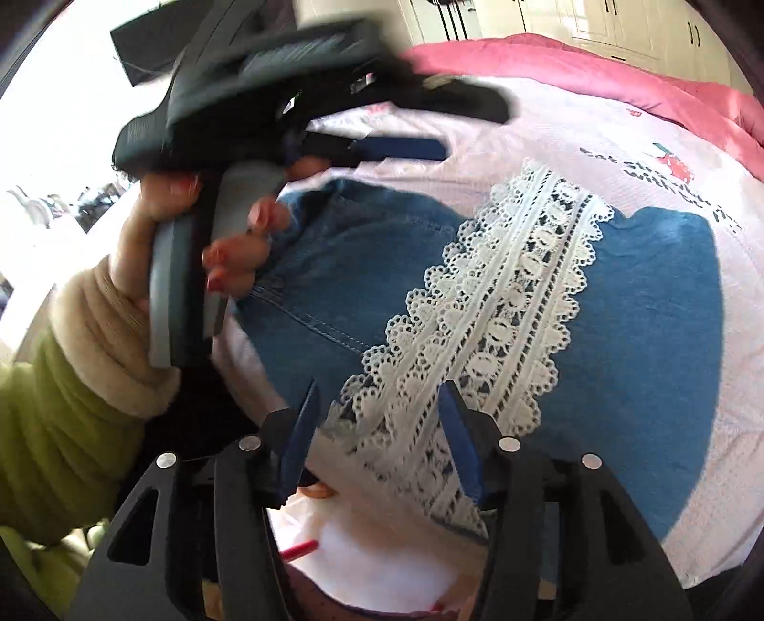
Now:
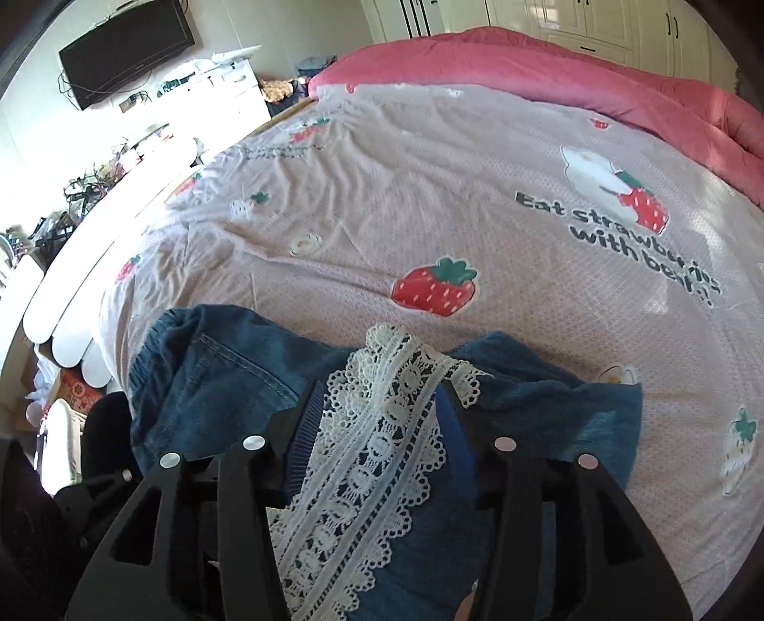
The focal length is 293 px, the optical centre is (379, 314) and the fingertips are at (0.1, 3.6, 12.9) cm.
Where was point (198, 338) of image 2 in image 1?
[336, 200]
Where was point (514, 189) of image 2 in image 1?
[577, 145]
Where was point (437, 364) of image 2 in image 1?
[574, 200]
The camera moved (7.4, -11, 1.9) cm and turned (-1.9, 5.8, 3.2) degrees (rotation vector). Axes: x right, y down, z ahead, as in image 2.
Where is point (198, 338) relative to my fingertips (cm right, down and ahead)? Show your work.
Same point in image 1: (336, 200)
Lens distortion: too large to triangulate
Depth by eye ≈ 18.5 cm
Right of the camera ≈ -13.2 cm
Down from the camera ≈ 1.7 cm
From the fingertips = (right, down, depth) - fingertips = (-13.2, 1.7, 18.5) - (0.1, 3.6, 12.9) = (-13.3, -1.9, 5.6) cm
Between the fingers? no
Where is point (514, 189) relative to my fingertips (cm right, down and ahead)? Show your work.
Same point in image 1: (577, 145)
Lens distortion: too large to triangulate
Depth by eye ≈ 26.1 cm
Right of the camera ≈ 14.1 cm
Down from the camera ≈ -13.0 cm
From the fingertips = (right, down, depth) - fingertips = (14.1, -13.0, 26.1) - (0.1, 3.6, 12.9) = (14.0, -16.6, 13.2) cm
Between the fingers? no
